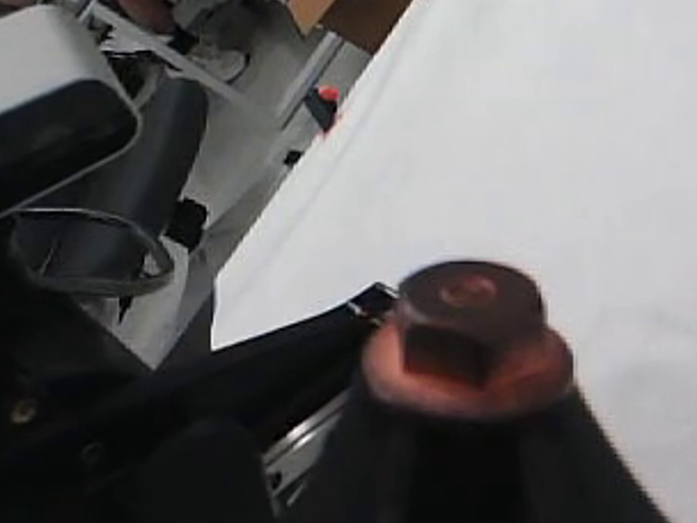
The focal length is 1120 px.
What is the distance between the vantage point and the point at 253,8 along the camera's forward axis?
3692mm

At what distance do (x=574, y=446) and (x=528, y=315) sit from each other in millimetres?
12

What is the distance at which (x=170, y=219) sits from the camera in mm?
2352

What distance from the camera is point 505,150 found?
526mm

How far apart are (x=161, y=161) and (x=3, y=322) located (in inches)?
85.12

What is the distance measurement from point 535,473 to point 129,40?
3127mm

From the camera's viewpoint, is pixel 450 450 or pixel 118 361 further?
pixel 118 361

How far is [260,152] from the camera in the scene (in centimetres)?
305.0

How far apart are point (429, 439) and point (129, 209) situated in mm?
2203

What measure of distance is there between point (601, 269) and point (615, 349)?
0.04 m

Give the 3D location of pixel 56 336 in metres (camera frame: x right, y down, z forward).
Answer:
(-0.049, 0.012, 0.200)

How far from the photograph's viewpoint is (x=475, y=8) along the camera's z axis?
0.63m

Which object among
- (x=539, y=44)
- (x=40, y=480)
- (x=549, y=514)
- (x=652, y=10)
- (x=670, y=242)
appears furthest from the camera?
(x=539, y=44)

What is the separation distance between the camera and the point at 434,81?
0.62 m

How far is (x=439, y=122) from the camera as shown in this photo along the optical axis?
596mm

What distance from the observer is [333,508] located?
3.48 inches

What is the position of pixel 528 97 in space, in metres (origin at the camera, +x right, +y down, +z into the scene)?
(0.086, -0.078, 0.531)

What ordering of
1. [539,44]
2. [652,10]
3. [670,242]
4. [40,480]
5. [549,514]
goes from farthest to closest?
[539,44] > [652,10] > [670,242] > [40,480] > [549,514]

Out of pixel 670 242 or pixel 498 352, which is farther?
pixel 670 242

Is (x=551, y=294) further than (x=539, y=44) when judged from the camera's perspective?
No

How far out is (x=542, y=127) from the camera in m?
0.51

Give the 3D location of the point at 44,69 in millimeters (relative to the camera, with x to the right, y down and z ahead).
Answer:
(-48, -31, 183)

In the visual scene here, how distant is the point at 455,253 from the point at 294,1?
209.4cm
